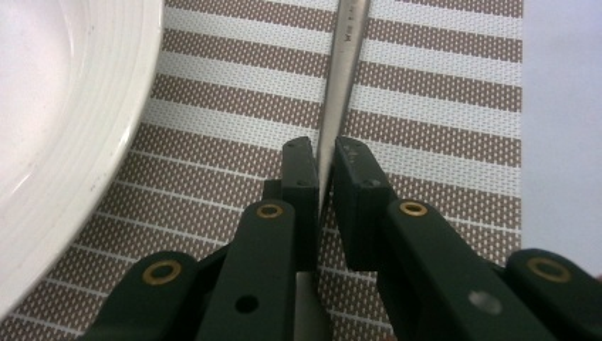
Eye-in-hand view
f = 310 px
closer one? the steel utensil handle at <345, 64> / the point at <301, 183>
A. the steel utensil handle at <345, 64>
B. the point at <301, 183>
B
Give the depth of the point at <124, 252> relative to the camera.
A. 157 mm
B. 107 mm
C. 230 mm
D. 336 mm
B
How far off is the point at <489, 209> from whoever took this picture?
A. 107 mm
B. 205 mm
C. 30 mm
D. 56 mm
A
Length of the straight line joining the point at <124, 252> and the steel utensil handle at <345, 64>?
A. 899 mm
B. 218 mm
C. 107 mm
D. 443 mm
C
